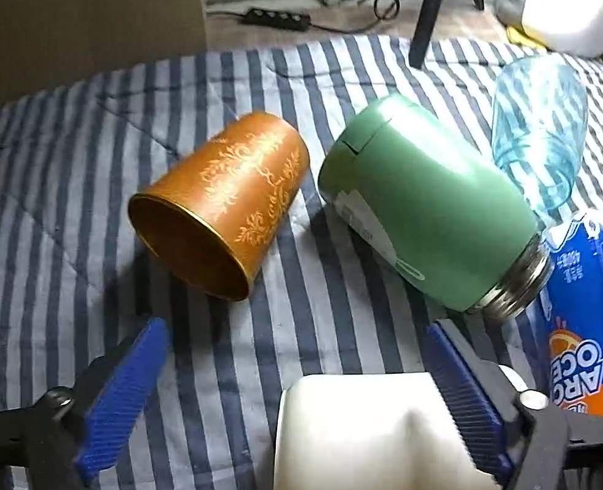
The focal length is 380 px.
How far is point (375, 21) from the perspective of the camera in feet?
1.15

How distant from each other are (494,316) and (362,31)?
0.988 ft

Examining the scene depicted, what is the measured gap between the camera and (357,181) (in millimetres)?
181

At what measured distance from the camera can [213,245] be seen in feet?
0.69

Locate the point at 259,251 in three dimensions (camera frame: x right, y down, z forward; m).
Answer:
(-0.019, 0.003, 0.176)

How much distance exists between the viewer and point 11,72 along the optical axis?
0.869 ft

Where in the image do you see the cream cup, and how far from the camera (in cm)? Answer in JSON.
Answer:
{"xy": [375, 454], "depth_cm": 11.5}

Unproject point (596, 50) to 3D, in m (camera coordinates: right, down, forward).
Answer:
(0.381, -0.237, 0.325)

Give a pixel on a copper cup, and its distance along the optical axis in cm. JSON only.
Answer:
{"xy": [221, 205], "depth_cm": 15.9}

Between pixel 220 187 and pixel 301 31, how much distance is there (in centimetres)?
26.9

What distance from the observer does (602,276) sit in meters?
0.15

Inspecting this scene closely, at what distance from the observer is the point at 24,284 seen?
0.674 feet

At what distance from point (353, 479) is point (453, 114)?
0.27 meters

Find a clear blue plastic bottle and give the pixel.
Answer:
[541,134]

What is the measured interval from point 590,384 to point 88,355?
0.885ft

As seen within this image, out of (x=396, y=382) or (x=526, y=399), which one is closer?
(x=526, y=399)

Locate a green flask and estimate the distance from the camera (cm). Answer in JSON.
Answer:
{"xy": [424, 220], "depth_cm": 16.9}

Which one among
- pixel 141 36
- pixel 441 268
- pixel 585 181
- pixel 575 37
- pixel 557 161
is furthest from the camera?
pixel 575 37

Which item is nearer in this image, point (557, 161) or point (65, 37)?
point (557, 161)

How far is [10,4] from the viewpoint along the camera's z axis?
0.21 metres

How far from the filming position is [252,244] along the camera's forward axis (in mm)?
169
